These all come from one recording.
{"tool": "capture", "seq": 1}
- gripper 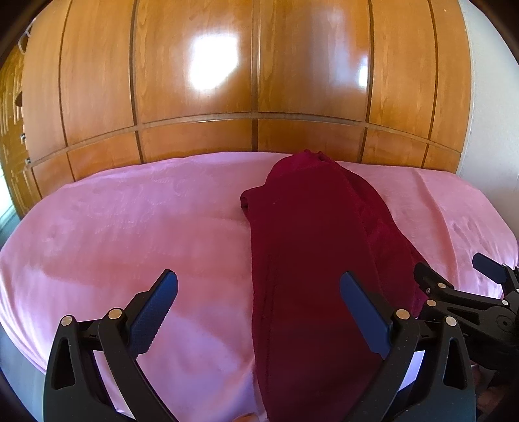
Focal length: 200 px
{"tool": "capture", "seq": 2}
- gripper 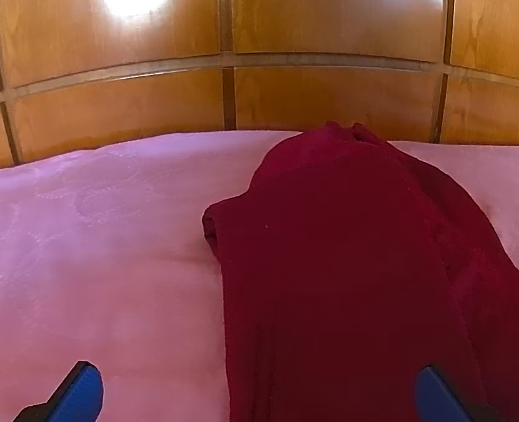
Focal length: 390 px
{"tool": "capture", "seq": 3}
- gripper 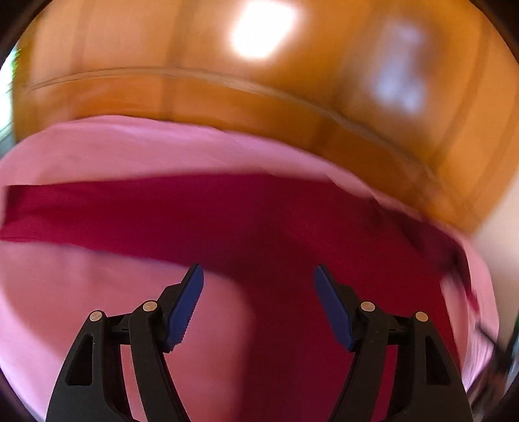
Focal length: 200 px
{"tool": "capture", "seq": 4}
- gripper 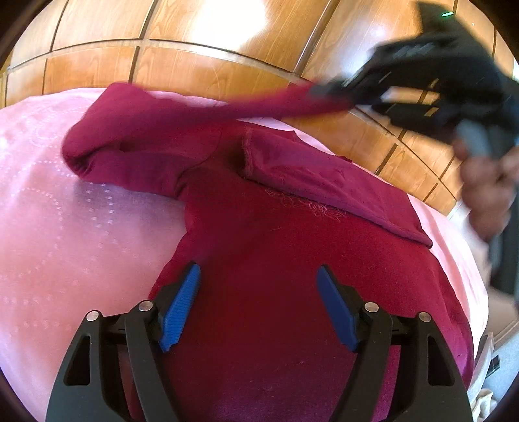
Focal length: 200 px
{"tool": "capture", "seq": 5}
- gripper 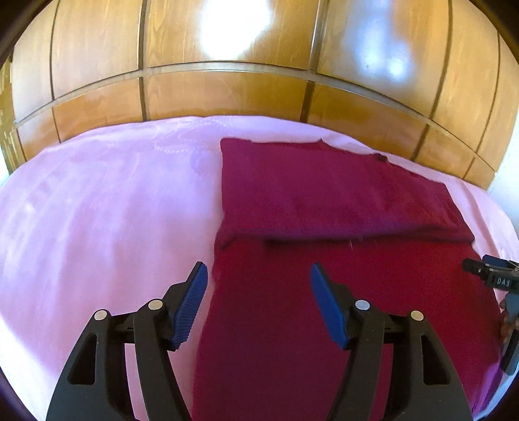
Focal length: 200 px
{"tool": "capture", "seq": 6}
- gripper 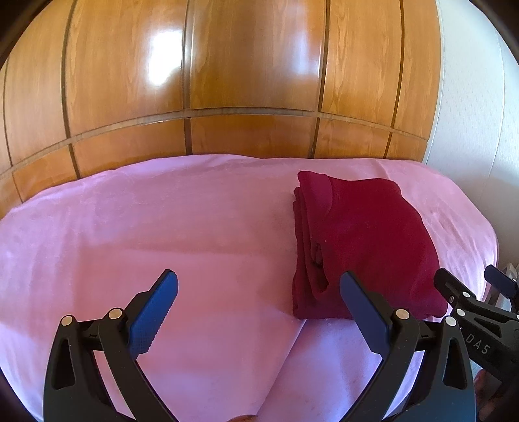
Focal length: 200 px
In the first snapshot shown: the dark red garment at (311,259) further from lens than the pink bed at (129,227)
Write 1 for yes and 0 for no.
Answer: 0
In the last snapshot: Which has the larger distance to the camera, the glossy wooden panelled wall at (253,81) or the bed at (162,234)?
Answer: The glossy wooden panelled wall.
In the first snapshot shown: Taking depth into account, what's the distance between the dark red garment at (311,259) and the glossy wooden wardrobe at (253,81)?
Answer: 52.9 centimeters.
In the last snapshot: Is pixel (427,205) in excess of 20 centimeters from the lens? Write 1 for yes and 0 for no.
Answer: 1
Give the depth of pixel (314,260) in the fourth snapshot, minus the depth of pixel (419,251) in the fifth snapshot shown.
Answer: -2.6 centimeters.
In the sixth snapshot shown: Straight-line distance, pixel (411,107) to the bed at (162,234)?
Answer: 94.7 centimeters.
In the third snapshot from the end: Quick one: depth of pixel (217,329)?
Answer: 9.4 centimeters.
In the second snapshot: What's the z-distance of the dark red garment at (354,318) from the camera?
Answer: 19.2 centimeters.
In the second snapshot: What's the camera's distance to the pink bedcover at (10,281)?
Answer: 29.0 centimeters.
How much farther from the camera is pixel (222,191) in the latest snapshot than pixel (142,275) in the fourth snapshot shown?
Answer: 27.2 centimeters.
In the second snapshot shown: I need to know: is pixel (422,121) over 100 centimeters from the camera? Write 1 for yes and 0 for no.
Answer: 0
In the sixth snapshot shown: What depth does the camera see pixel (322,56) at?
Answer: 41.8 centimeters.
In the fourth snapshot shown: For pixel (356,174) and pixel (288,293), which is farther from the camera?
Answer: Pixel (356,174).
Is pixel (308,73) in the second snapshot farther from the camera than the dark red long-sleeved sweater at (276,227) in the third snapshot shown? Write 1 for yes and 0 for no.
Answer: 1
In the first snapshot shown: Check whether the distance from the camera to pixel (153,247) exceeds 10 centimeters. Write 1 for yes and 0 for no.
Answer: 1
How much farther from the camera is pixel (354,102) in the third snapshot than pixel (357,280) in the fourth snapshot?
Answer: 22.5 centimeters.
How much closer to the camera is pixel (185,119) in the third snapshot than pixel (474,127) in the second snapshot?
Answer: 21.0 centimeters.
